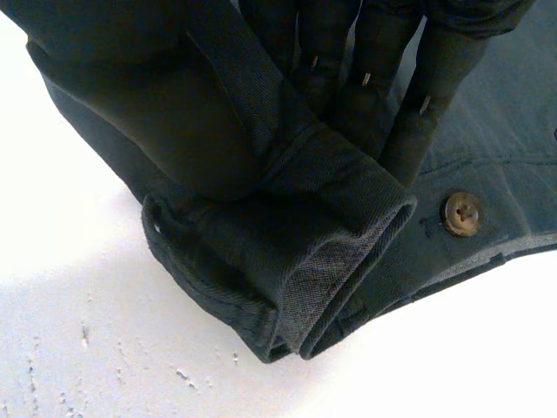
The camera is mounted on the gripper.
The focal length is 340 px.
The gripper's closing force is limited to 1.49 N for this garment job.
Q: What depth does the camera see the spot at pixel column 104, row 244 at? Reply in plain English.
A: Estimated at 100 mm.
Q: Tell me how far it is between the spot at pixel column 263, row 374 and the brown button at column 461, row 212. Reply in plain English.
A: They're about 107 mm apart.
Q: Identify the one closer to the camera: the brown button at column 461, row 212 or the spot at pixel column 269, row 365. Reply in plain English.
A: The spot at pixel column 269, row 365 is in front.
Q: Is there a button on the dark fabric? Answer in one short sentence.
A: Yes, there is a button on the dark fabric.
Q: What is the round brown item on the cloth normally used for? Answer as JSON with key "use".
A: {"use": "fastening clothing"}
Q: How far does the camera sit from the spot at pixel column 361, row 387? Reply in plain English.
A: 111 mm or so.
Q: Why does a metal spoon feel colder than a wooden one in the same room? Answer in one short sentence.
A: Metal conducts heat away from your hand faster than wood does.
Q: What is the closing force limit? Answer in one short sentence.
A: The closing force limit is 1.49 N.
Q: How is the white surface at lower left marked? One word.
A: Speckled
